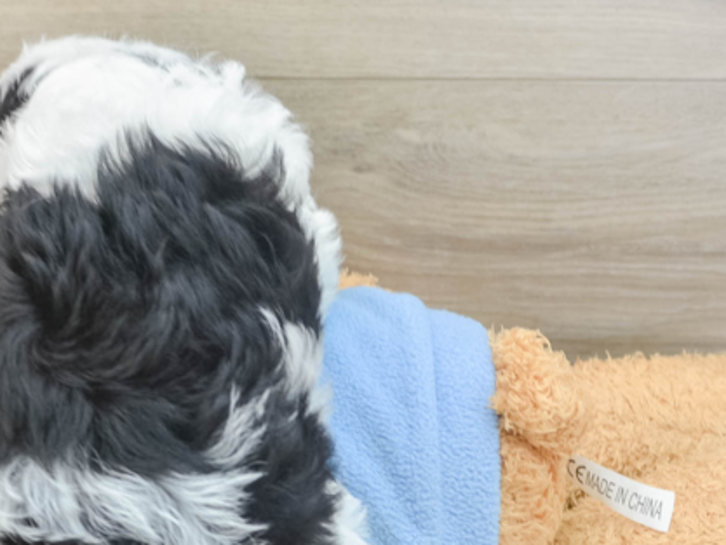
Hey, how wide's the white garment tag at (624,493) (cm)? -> 1.4cm
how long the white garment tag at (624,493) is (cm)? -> 4.6cm
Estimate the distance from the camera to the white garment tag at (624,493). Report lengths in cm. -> 57.9cm
